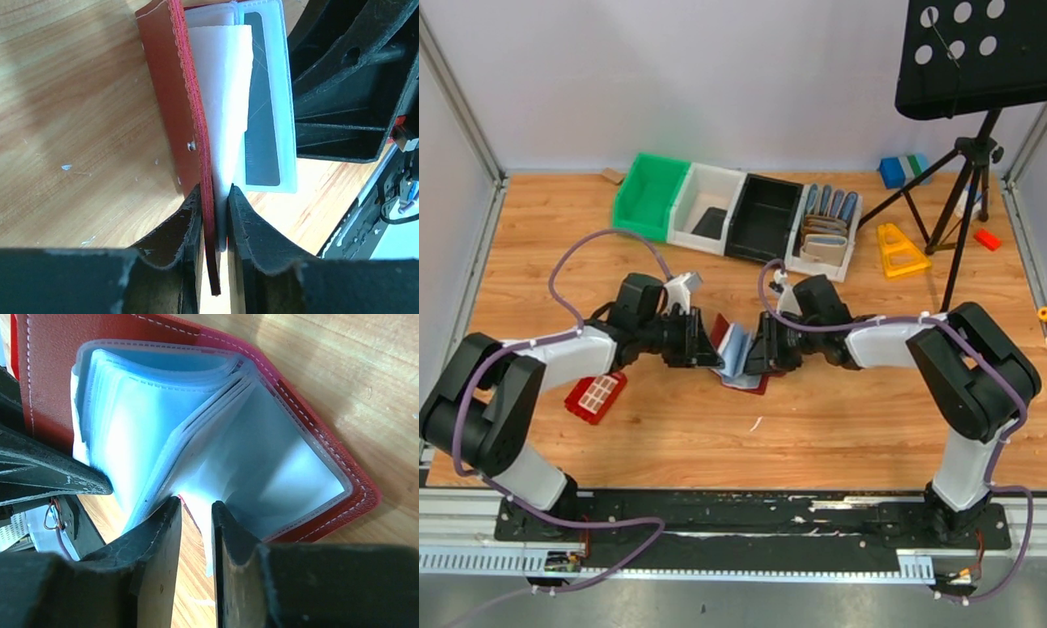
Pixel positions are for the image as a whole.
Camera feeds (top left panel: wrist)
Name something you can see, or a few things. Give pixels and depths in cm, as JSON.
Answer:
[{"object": "maroon card holder", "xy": [167, 85], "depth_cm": 15.3}]

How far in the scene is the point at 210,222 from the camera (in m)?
0.12

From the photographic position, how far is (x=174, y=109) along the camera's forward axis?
15.8 cm

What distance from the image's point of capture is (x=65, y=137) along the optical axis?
141 millimetres

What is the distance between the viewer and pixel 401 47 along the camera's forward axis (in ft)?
0.39

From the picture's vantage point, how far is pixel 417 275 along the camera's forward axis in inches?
1.28

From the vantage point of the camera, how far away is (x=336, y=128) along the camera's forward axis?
0.519ft

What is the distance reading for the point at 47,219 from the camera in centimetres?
14.3

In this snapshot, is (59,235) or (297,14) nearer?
(59,235)

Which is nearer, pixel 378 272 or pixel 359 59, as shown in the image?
pixel 378 272

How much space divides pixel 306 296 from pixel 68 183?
0.14 meters

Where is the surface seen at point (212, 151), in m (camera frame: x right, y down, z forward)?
(0.001, -0.002, 0.121)

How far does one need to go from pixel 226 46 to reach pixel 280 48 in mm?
33

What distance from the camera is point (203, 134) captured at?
0.11m

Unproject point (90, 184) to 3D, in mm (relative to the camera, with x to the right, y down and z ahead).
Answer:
(-57, 13, 154)

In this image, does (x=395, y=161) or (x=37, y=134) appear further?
(x=395, y=161)

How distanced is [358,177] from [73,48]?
33.6cm

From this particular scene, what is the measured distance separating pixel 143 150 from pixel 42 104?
0.175 feet
